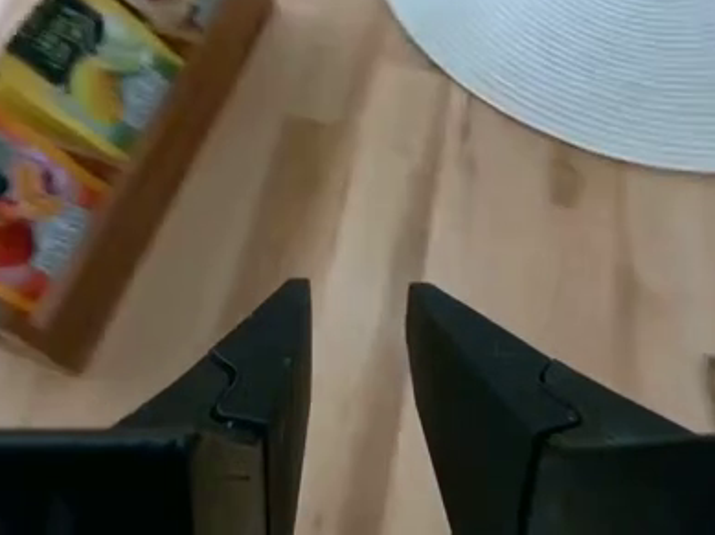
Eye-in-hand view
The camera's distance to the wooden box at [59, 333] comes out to 234 mm.
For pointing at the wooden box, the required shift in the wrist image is down.
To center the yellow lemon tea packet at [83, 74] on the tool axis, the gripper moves 113 mm to the left and 22 mm up.
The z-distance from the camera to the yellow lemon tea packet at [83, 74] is 262 mm.
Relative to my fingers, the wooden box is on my left.
